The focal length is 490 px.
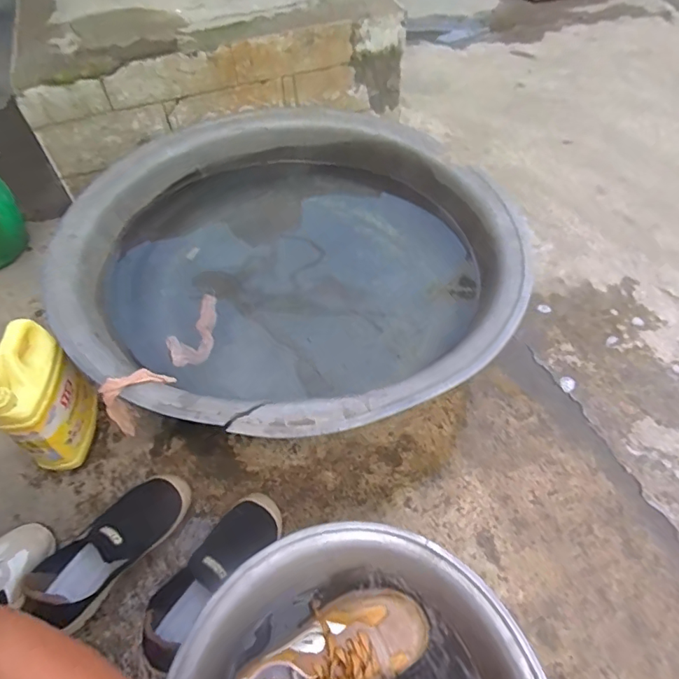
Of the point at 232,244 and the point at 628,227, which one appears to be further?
the point at 628,227

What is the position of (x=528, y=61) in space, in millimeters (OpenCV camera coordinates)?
(626, -924, 1628)

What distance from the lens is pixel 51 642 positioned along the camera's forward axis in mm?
356

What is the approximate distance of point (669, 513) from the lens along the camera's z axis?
2.511 ft

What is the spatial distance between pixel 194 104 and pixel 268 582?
90.9cm

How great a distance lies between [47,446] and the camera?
27.56 inches

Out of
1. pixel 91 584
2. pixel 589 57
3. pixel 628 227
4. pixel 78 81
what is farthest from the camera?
pixel 589 57

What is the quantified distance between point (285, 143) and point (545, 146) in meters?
0.758

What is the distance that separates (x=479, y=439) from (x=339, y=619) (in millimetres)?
381

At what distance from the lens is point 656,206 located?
46.66 inches

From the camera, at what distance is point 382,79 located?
1.075 m

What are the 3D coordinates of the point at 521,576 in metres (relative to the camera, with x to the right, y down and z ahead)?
(0.259, 0.338, 0.706)

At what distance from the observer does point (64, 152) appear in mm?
1002

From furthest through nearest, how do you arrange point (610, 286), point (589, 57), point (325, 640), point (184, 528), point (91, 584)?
point (589, 57) > point (610, 286) > point (184, 528) > point (91, 584) > point (325, 640)

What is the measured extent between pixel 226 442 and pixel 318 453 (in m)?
0.159

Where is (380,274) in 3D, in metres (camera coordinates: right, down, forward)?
(0.081, -0.132, 0.979)

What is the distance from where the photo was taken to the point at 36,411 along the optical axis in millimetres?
653

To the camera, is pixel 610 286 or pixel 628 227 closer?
pixel 610 286

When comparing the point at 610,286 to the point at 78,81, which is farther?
the point at 610,286

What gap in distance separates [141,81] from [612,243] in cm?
105.8

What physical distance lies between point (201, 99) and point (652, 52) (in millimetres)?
1575

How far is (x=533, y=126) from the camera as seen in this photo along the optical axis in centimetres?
139.3

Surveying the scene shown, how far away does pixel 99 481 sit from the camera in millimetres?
782
